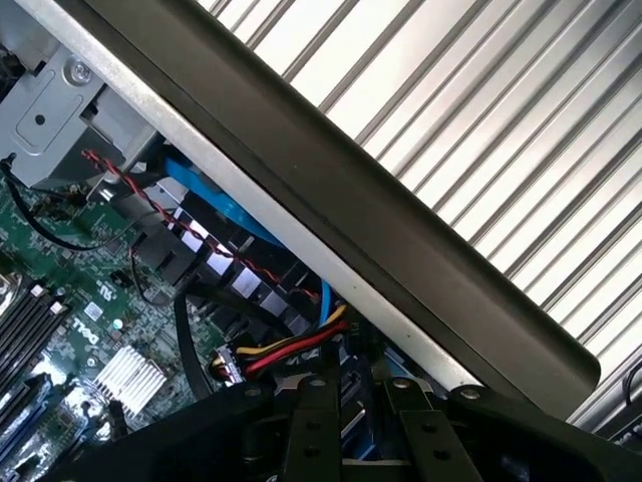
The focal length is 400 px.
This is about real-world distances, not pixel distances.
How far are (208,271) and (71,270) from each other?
0.163m

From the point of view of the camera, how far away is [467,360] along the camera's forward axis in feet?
0.508

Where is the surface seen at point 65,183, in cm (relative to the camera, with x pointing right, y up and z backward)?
(-16.6, 4.0, -25.4)

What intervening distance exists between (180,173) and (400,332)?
4.66 inches

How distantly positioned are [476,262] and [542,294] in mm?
208

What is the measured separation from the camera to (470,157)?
1.037 feet

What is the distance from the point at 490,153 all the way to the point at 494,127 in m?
0.020

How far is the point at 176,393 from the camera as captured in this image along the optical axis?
32.5 cm

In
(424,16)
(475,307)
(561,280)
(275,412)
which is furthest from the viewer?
(561,280)

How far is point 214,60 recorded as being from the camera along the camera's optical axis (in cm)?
15.4

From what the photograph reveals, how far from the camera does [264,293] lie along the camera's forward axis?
23.2 centimetres

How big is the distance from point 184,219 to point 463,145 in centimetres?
22.2

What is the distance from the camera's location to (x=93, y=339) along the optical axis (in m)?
0.328

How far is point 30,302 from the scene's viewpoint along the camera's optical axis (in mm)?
325

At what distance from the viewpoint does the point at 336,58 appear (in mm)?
320

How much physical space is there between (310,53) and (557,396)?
29.2 centimetres

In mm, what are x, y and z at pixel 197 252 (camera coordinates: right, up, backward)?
(-74, -4, -237)

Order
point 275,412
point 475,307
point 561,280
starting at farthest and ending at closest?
point 561,280
point 475,307
point 275,412

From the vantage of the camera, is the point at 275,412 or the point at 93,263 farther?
the point at 93,263

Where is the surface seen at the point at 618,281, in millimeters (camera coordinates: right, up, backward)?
(240, -29, -315)

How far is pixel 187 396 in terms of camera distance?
0.326 m

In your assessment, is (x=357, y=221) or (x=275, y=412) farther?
(x=357, y=221)
